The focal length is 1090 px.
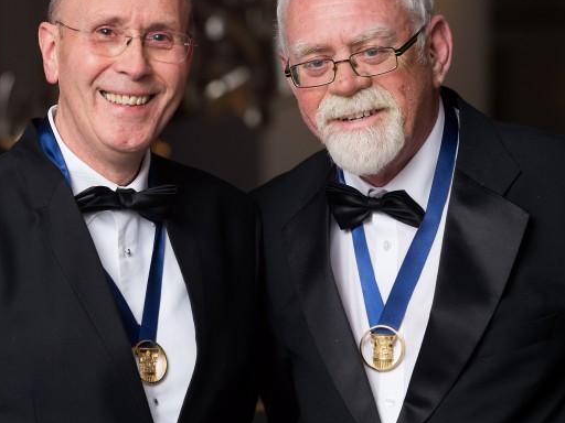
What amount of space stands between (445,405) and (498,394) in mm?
107

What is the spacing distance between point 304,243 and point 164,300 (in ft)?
1.18

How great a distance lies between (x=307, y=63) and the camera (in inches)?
92.8

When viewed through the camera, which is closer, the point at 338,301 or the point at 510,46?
the point at 338,301

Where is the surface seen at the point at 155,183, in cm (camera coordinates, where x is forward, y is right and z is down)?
(244, -29, -6)

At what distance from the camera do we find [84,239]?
2154 mm

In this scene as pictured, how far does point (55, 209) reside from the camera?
218 cm

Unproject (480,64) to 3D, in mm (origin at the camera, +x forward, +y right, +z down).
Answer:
(9107, 1642, -1223)

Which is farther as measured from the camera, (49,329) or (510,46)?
(510,46)

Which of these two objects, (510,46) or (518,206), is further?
(510,46)

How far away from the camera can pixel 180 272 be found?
2.31 m

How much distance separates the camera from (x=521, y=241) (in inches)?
88.9

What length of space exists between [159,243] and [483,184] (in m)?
0.70

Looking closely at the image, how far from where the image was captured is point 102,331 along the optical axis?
2.09 metres

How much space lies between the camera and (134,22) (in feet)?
7.22

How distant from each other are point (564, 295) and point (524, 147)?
34cm

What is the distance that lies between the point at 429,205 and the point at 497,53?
440 inches

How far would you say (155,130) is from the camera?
2.26 meters

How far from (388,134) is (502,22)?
11270 mm

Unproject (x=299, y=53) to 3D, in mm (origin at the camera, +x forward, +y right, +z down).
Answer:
(2362, 37, -343)

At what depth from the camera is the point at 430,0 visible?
8.02ft
